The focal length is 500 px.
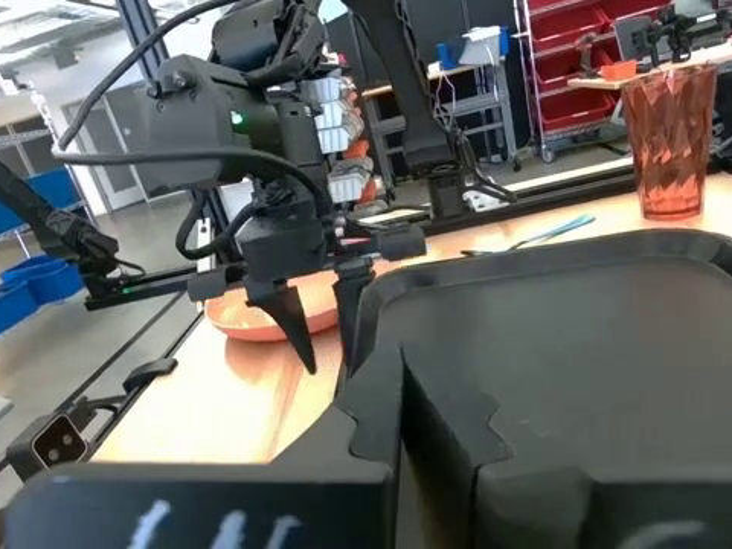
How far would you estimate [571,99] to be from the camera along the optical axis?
13.566 ft

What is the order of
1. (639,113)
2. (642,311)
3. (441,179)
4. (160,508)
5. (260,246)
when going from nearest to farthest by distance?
1. (160,508)
2. (260,246)
3. (642,311)
4. (639,113)
5. (441,179)

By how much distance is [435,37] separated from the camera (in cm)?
407.4

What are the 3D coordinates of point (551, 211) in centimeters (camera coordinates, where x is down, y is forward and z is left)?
(-9.0, 70.8, -26.3)

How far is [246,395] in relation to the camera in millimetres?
454

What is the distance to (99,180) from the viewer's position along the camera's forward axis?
14.901ft

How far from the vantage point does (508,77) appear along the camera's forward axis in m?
4.20

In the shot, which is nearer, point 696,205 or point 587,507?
point 587,507

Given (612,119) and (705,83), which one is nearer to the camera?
(705,83)

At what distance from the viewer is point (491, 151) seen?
4372 mm

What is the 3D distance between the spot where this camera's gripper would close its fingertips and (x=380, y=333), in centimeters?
36.9

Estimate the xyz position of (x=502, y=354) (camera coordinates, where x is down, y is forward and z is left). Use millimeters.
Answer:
(64, 396, -109)

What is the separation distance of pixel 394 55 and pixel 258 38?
11.95 inches

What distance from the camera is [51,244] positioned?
0.74m

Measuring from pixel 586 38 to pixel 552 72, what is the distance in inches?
19.99

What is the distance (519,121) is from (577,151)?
555 millimetres

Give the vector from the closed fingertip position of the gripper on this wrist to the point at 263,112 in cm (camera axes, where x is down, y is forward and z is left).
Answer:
(-12.5, 21.0, 7.4)

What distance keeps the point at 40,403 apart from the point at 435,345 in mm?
2661

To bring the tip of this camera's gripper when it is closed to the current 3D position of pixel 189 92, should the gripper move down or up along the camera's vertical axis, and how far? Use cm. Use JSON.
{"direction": "up", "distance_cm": 12.6}

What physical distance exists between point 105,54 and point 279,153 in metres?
5.03

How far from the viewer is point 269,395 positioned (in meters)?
0.44

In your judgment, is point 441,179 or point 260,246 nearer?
point 260,246

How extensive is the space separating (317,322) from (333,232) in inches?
6.83

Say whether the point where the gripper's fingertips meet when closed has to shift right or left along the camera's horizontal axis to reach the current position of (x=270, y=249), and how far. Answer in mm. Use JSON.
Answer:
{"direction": "left", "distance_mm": 68}

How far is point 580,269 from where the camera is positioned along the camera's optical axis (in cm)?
50.5

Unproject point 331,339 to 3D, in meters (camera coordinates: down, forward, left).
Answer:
(0.068, 0.511, 0.036)

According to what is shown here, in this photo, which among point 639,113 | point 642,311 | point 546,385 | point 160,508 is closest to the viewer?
point 160,508
